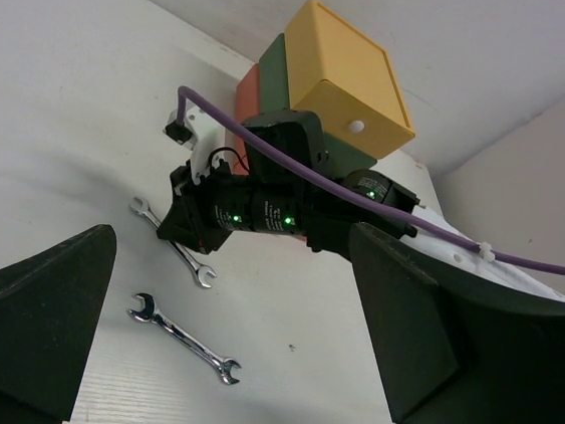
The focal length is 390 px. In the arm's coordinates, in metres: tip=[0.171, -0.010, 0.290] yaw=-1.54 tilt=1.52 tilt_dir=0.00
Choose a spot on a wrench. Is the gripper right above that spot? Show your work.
Wrench: pixel (222, 364)
Spot straight below the gripper: (58, 370)
Offset right in the image ≈ 0.176 m
Offset up in the image ≈ 0.027 m
Image right, in the arm's axes = (cos(yaw), sin(yaw)) = (cos(-1.54), sin(-1.54)) = (0.031, -1.000)
Image up, in the arm's axes = (-sin(yaw), cos(yaw)) = (1.000, 0.031)
Move = offset right · image right + offset up · image up = 0.176 · (0.031, -1.000) + 0.027 · (1.000, 0.031) = (0.032, -0.175) m
Goal = tip + move = (0.171, -0.010) + (0.032, -0.175) = (0.203, -0.185) m
Length of the move = √(0.032² + (-0.175)²) = 0.178 m
Lined up (within 0.02 m)? 0.178 ≥ 0.02, so no
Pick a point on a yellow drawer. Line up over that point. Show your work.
Yellow drawer: pixel (340, 72)
Spot straight below the gripper: (58, 370)
Offset right in the image ≈ 0.223 m
Offset up in the image ≈ 0.359 m
Image right, in the arm's axes = (cos(yaw), sin(yaw)) = (cos(-1.54), sin(-1.54)) = (0.031, -1.000)
Image up, in the arm's axes = (-sin(yaw), cos(yaw)) = (1.000, 0.031)
Move = offset right · image right + offset up · image up = 0.223 · (0.031, -1.000) + 0.359 · (1.000, 0.031) = (0.366, -0.212) m
Goal = tip + move = (0.171, -0.010) + (0.366, -0.212) = (0.537, -0.222) m
Length of the move = √(0.366² + (-0.212)²) = 0.423 m
Lined up already (within 0.02 m)? 0.423 ≥ 0.02, so no
